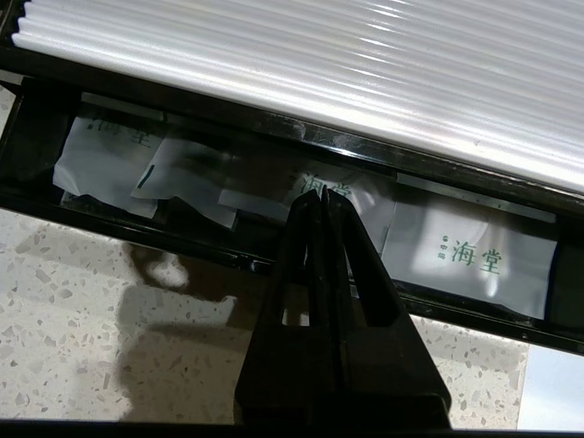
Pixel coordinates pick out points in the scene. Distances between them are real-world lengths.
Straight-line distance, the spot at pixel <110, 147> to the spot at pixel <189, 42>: 0.050 metres.
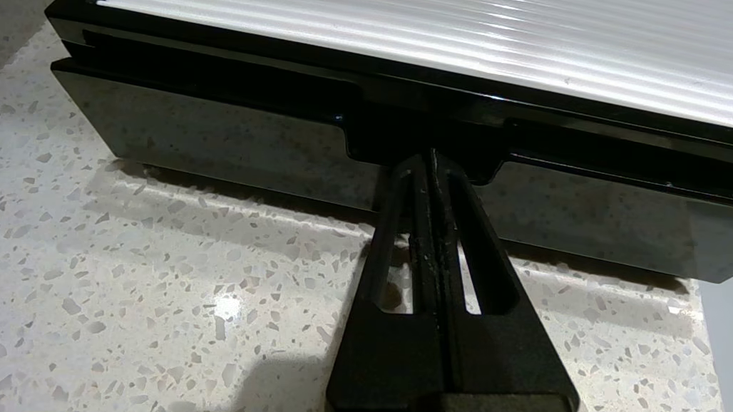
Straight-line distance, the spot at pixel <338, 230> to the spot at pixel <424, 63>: 0.071 metres.
